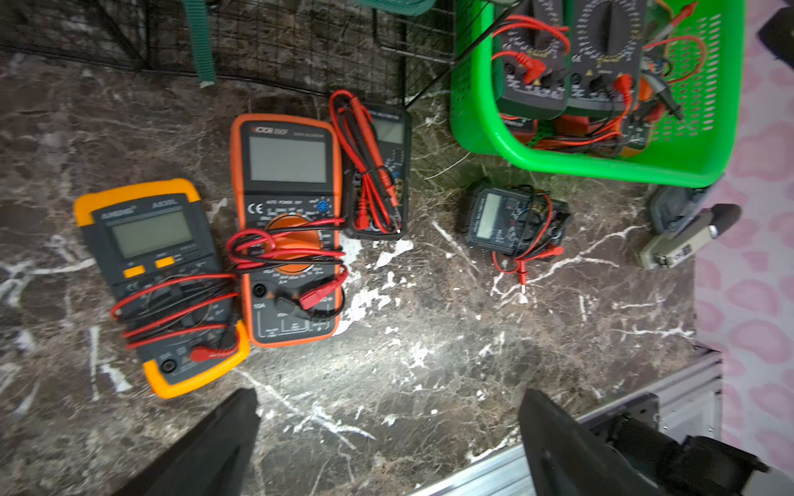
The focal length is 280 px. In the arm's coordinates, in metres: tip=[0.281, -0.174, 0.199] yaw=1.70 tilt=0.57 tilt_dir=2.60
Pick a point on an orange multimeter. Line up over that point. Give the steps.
Orange multimeter: at (285, 253)
Where the gripper would land: (322, 306)
Gap right in the image ≈ -0.029 m
Gap up in the image ≈ 0.043 m
Image right, in the arm's axes = (cos(yaw), sin(yaw)) = (cos(1.70), sin(1.70)) = (-0.129, 0.992)
Image up, in the arm's axes = (-sin(yaw), cos(yaw)) = (-0.992, -0.129)
Move = gap right × image right + gap up × image up = -0.029 × (-0.129, 0.992) + 0.043 × (-0.992, -0.129) = (-0.039, -0.034) m
New position = tip + move = (0.281, -0.174) + (-0.039, -0.034) = (0.242, -0.208) m
Length of the move = √((-0.039)² + (-0.034)²) = 0.052 m
Lined up before the move (within 0.02 m)? 0.052 ≥ 0.02, so no
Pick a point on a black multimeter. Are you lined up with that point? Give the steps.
Black multimeter: at (390, 119)
Where the gripper would land: (322, 306)
Gap right in the image ≈ 0.065 m
Gap up in the image ≈ 0.156 m
Image right, in the arm's axes = (cos(yaw), sin(yaw)) = (cos(1.70), sin(1.70)) = (-0.129, 0.992)
Image up, in the arm's axes = (-sin(yaw), cos(yaw)) = (-0.992, -0.129)
Move = gap right × image right + gap up × image up = 0.065 × (-0.129, 0.992) + 0.156 × (-0.992, -0.129) = (-0.163, 0.044) m
New position = tip + move = (0.281, -0.174) + (-0.163, 0.044) = (0.118, -0.130) m
Length of the move = √((-0.163)² + 0.044²) = 0.169 m
Lined up (within 0.02 m)? 0.169 ≥ 0.02, so no
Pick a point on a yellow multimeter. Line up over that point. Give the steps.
Yellow multimeter: at (144, 228)
Where the gripper would land: (322, 306)
Gap right in the image ≈ -0.119 m
Gap up in the image ≈ 0.061 m
Image right, in the arm's axes = (cos(yaw), sin(yaw)) = (cos(1.70), sin(1.70)) = (-0.129, 0.992)
Image up, in the arm's axes = (-sin(yaw), cos(yaw)) = (-0.992, -0.129)
Move = gap right × image right + gap up × image up = -0.119 × (-0.129, 0.992) + 0.061 × (-0.992, -0.129) = (-0.045, -0.126) m
New position = tip + move = (0.281, -0.174) + (-0.045, -0.126) = (0.236, -0.300) m
Length of the move = √((-0.045)² + (-0.126)²) = 0.134 m
Lined up before the move (within 0.02 m)? 0.134 ≥ 0.02, so no
